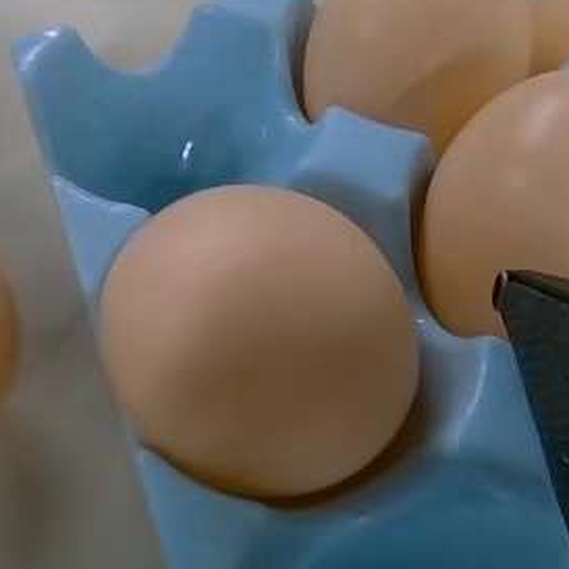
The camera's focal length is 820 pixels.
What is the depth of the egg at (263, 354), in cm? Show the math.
True size ~ 3.8 cm
Edge pixels: (199, 194), (317, 489)
Size in the image = sqrt((317 - 199)**2 + (489 - 194)**2) = 318 px
Distance = focal length * true size / size in the image = 820 * 3.8 / 318 = 9.8 cm
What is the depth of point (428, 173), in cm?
12.7
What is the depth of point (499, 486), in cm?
9.8
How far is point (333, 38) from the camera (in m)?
0.14
